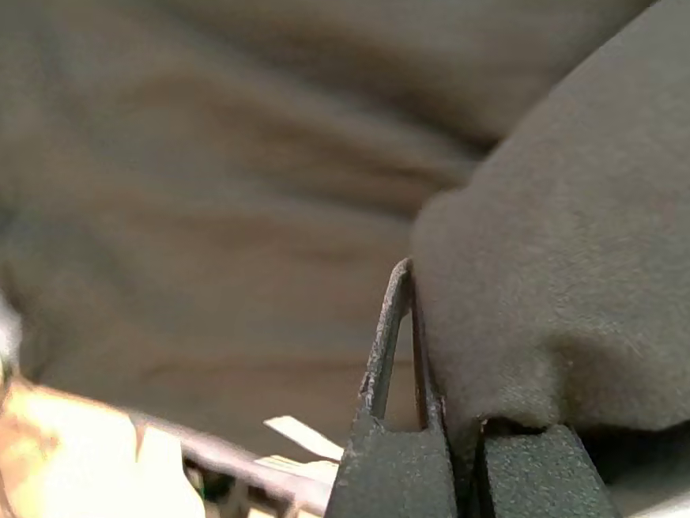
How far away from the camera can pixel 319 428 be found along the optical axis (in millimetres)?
267

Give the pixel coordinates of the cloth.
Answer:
[642, 259]

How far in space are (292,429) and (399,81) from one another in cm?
18.3

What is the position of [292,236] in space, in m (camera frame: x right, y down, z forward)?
(-0.023, -0.010, 0.236)

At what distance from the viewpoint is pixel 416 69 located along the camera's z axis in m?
0.19

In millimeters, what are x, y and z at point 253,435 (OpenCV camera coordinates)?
(-50, 97, 286)

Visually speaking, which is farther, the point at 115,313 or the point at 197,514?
the point at 197,514

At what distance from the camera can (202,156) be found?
0.24m

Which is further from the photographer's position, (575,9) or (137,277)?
(137,277)

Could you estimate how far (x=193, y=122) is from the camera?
231mm

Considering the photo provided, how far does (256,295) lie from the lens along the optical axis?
0.26 metres

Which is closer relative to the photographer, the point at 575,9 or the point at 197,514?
the point at 575,9

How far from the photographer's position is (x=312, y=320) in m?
0.25

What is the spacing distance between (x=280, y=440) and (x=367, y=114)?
0.579 feet

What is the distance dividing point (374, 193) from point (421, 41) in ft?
0.21

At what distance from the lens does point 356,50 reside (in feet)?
0.65

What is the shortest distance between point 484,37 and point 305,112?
2.98 inches

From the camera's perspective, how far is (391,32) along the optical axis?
0.19 meters
